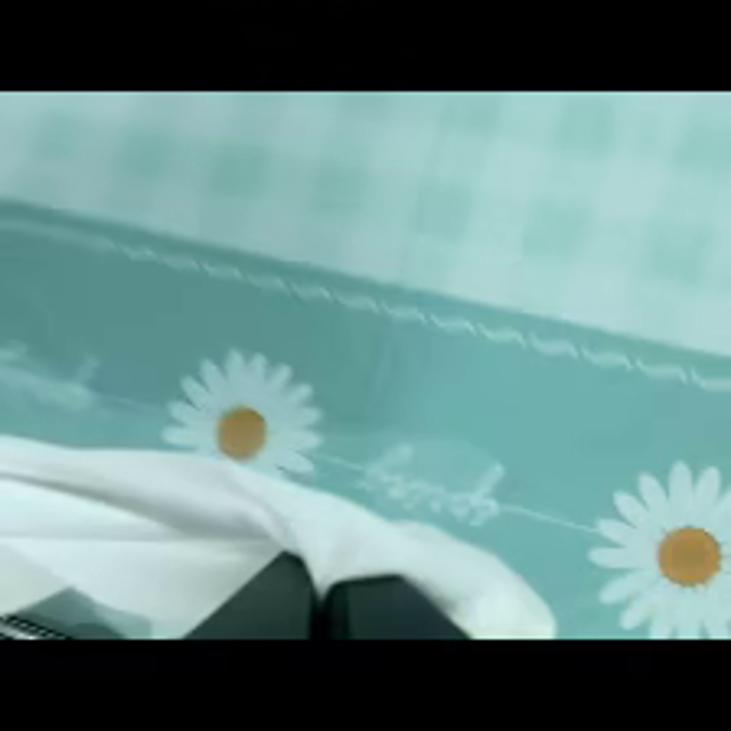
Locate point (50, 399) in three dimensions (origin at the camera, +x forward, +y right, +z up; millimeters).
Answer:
(590, -210, 5)

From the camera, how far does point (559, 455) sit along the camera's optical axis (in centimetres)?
51.1

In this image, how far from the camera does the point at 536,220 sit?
52.5 centimetres

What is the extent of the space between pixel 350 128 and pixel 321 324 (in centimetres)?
14.9

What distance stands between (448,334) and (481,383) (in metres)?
0.04

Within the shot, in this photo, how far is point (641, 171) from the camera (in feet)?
1.69

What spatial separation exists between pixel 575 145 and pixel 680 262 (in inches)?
4.28

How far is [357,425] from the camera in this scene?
1.772 ft

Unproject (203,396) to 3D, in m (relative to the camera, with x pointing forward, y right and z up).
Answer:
(0.565, -0.086, 0.007)

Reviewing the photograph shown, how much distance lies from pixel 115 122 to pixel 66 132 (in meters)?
0.04

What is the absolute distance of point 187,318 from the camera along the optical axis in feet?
1.87

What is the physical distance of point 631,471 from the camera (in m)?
0.50

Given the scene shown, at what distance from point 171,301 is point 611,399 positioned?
1.075ft

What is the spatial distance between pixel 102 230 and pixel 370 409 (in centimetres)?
25.6

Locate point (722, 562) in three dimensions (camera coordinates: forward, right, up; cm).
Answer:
(48.9, 26.4, -10.2)

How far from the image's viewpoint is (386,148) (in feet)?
1.81

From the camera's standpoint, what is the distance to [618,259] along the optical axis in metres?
0.51

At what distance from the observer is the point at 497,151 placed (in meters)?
0.54
